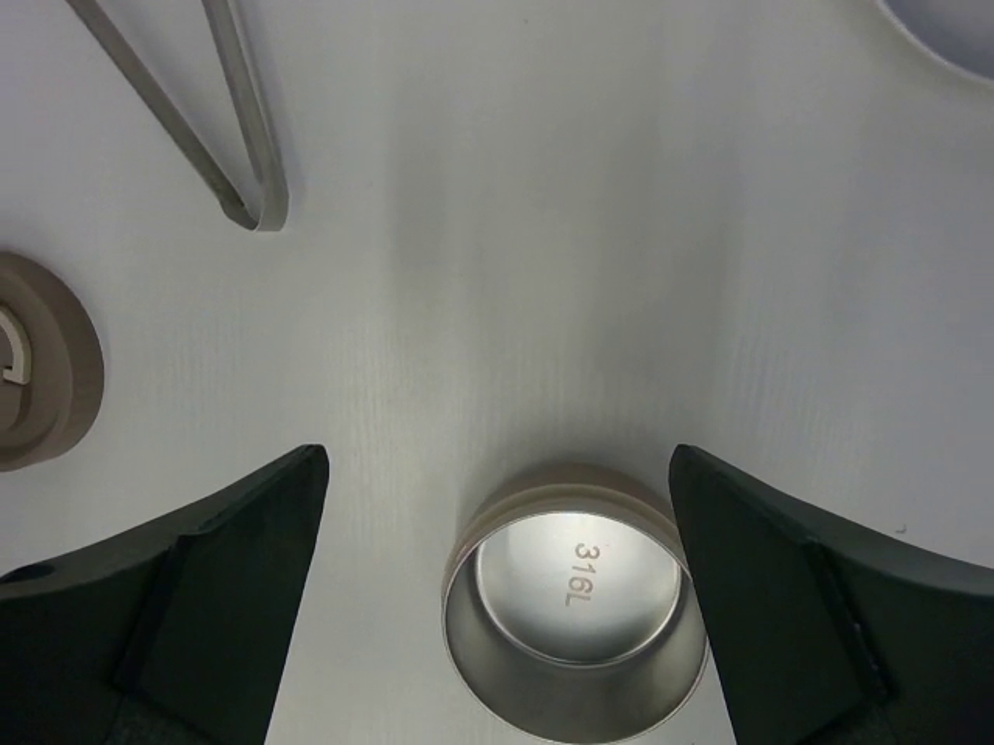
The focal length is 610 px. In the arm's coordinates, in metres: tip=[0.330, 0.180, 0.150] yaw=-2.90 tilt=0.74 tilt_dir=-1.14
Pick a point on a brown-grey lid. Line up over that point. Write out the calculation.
Brown-grey lid: at (50, 345)
Spot straight below the gripper: (548, 377)
Offset right in the image: about -0.251 m
Offset up in the image: about 0.014 m
Image right, in the arm's axes = (cos(yaw), sin(yaw)) = (cos(-2.90), sin(-2.90)) = (-0.971, -0.239)
Image up, in the arm's axes = (-sin(yaw), cos(yaw)) = (0.239, -0.971)
Move = offset right * image right + offset up * image up = -0.251 * (-0.971, -0.239) + 0.014 * (0.239, -0.971) = (0.247, 0.046) m
New position = tip + move = (0.330, 0.180) + (0.247, 0.046) = (0.577, 0.226) m
Distance to move = sqrt(0.247^2 + 0.046^2) = 0.251 m
Lined up before the move (within 0.02 m)? 0.251 >= 0.02, so no
